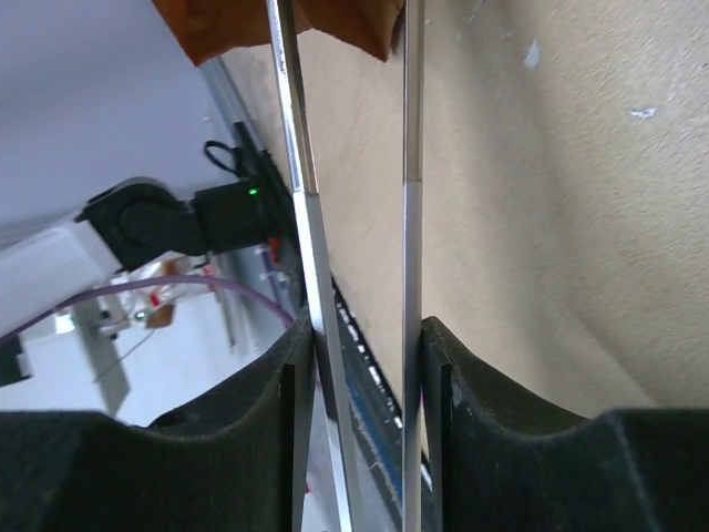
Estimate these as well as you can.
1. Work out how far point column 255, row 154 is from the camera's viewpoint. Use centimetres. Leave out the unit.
46.8
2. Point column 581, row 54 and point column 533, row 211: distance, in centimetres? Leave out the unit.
4.6
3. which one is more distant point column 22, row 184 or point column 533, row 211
point column 22, row 184
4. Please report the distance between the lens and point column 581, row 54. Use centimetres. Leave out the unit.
11.2
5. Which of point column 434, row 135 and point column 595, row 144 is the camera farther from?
point column 434, row 135
